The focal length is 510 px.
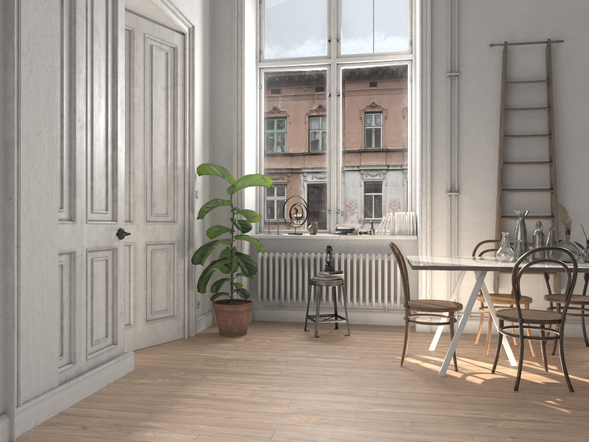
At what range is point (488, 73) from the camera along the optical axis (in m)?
4.93

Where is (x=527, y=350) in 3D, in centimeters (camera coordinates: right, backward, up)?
(196, -429, -105)

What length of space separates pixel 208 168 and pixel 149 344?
5.56 ft

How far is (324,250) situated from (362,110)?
1.61 meters

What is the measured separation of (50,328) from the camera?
282 cm

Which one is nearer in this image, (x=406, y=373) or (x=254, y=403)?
(x=254, y=403)

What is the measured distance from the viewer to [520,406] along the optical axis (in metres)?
2.96

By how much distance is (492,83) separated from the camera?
4.93m

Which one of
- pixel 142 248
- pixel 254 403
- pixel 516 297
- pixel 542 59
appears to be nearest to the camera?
pixel 254 403

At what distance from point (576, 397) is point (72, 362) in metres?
3.05

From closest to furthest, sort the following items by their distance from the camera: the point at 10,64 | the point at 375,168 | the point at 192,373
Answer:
1. the point at 10,64
2. the point at 192,373
3. the point at 375,168

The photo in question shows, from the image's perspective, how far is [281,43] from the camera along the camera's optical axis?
5.81 meters

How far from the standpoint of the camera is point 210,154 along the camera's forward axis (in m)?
5.40

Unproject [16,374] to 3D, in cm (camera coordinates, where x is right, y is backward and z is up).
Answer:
(-139, -255, -75)

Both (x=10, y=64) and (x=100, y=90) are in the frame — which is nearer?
(x=10, y=64)

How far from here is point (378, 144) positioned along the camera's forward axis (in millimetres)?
5621

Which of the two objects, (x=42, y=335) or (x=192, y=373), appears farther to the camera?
(x=192, y=373)

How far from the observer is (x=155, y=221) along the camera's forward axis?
4.45 meters

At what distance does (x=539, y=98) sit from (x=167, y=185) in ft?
11.8

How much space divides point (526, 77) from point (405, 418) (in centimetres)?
361

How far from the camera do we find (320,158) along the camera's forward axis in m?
5.73

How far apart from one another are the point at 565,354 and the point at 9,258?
13.3ft

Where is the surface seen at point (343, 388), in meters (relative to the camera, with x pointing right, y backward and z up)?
(0.32, -3.27, -1.05)
